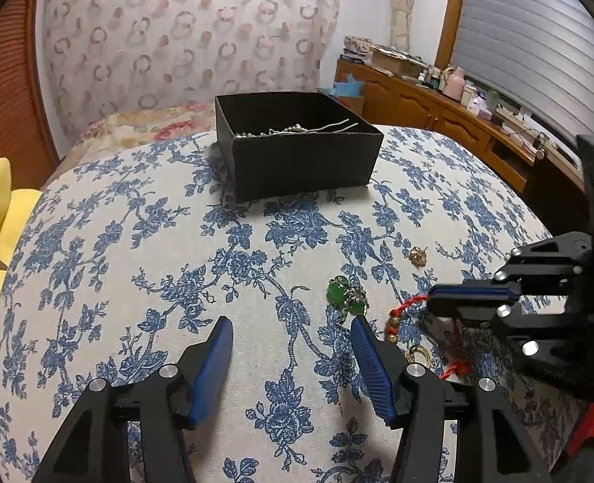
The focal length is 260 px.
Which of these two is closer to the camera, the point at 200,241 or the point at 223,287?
the point at 223,287

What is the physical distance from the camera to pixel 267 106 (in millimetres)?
264

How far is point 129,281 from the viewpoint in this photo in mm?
140

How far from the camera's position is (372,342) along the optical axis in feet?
0.307

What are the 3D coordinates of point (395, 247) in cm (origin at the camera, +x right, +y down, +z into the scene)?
(7.6, 0.4, 18.8)

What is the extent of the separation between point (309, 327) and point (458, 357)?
0.101m

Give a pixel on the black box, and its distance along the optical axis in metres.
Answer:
[293,148], 0.181 metres

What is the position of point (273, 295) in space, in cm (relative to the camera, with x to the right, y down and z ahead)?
(-1.4, 3.2, 14.8)

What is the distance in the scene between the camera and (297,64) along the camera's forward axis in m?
1.763

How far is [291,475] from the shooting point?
0.080 meters

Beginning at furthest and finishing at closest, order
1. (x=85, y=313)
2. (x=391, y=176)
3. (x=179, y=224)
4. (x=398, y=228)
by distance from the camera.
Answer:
(x=391, y=176) > (x=398, y=228) > (x=179, y=224) > (x=85, y=313)

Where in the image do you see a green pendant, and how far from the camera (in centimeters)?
[345,296], 14.7 centimeters

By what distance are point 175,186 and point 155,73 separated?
75.50 inches

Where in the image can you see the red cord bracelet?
[407,306]

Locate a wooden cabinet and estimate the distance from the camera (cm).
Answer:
(439, 107), 119.5 cm

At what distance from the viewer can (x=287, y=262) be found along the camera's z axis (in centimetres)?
16.6

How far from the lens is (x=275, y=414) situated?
102 mm

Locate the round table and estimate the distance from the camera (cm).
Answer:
(126, 265), 14.9 cm

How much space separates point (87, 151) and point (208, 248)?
3.466 feet

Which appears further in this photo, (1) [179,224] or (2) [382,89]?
(2) [382,89]

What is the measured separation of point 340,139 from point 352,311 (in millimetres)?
129

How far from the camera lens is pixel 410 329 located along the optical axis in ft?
0.463
